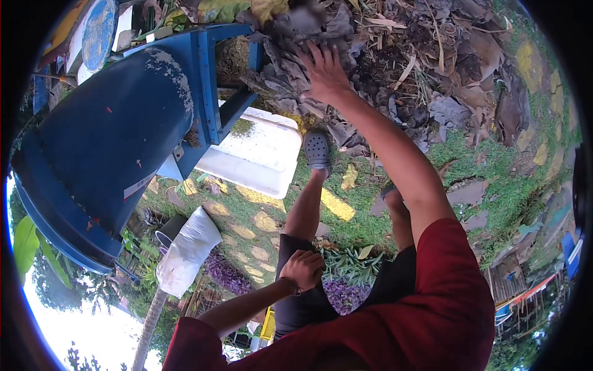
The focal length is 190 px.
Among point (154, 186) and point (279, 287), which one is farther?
point (154, 186)

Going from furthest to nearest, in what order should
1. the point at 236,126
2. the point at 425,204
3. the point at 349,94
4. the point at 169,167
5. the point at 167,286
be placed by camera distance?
the point at 167,286, the point at 236,126, the point at 169,167, the point at 349,94, the point at 425,204

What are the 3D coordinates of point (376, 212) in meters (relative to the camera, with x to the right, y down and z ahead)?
(0.465, 0.132, 1.079)

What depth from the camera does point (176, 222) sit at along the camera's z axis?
1.71m

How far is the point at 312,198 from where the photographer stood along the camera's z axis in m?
0.76

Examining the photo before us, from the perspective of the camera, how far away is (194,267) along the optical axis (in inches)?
52.94

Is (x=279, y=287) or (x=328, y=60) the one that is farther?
(x=279, y=287)

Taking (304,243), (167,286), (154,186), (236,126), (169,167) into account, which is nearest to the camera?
(169,167)

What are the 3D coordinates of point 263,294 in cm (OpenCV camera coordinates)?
(-8.8, 25.8, 41.8)

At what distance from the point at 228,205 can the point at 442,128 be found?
4.778ft

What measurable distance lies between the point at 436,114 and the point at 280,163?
787 mm

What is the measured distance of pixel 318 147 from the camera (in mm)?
804

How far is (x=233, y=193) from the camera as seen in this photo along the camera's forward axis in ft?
4.24

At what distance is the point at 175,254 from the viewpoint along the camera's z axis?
4.254 ft

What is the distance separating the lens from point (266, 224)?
146.3cm

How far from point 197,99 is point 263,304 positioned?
0.50 m

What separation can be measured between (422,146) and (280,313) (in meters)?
0.84

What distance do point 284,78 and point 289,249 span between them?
569 millimetres

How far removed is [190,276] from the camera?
1299 mm

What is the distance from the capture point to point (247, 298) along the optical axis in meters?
0.39

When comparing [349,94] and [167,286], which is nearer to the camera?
[349,94]

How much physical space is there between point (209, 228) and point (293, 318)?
1385 mm

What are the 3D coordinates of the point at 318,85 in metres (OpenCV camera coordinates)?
(0.044, -0.243, 0.389)
